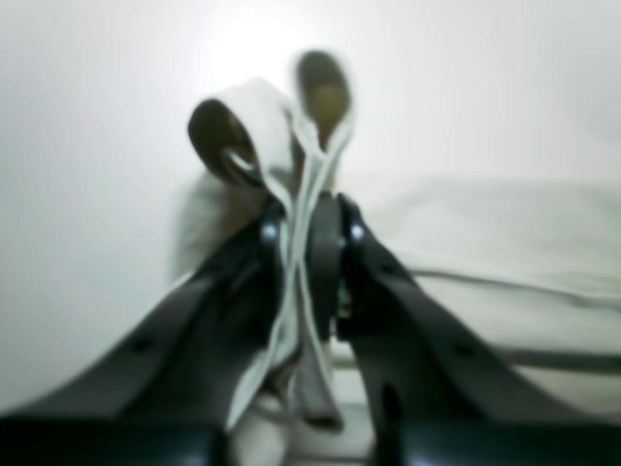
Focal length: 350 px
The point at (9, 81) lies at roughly 18.7 cm from the camera.
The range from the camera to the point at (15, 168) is 18.5 cm.
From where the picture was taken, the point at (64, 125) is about 19.0 cm away.
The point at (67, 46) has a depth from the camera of 19.3 cm.
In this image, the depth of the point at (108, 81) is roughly 19.5 cm.
